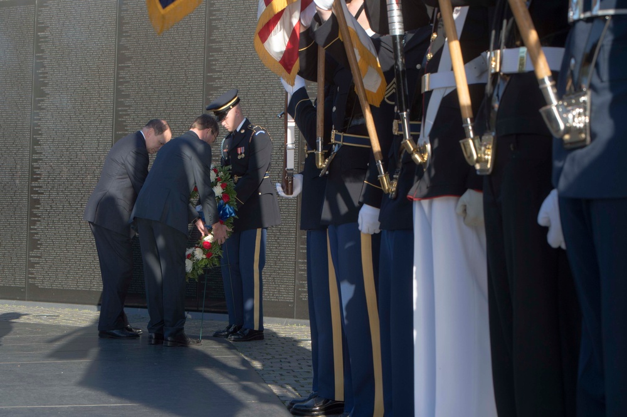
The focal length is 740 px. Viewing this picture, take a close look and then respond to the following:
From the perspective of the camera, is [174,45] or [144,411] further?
[174,45]

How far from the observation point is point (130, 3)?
27.0 ft

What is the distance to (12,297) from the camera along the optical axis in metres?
8.66

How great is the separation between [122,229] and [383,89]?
3805mm

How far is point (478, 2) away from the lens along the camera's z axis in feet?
7.55

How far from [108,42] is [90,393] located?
17.1 ft

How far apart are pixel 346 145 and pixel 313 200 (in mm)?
537

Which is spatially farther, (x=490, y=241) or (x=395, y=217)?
(x=395, y=217)

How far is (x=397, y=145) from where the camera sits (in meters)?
2.99

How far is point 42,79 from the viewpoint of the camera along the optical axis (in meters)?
8.59

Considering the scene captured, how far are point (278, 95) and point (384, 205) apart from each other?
476 centimetres

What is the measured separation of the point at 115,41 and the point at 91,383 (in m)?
4.96

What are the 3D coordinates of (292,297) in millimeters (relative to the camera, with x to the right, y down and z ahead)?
(-210, 893, 7348)

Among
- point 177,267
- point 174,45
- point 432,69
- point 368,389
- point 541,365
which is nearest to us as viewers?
point 541,365

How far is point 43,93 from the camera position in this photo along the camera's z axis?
8570 millimetres

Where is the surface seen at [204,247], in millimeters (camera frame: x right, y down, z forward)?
(-913, 329, 6172)

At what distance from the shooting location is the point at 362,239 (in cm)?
342

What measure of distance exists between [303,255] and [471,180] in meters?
4.96

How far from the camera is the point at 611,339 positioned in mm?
1625

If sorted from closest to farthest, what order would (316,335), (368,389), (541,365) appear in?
(541,365), (368,389), (316,335)

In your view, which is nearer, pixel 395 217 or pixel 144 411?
pixel 395 217

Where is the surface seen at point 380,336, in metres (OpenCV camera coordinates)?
(0.29, 0.56, 3.21)

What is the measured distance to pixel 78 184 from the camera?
8.31m
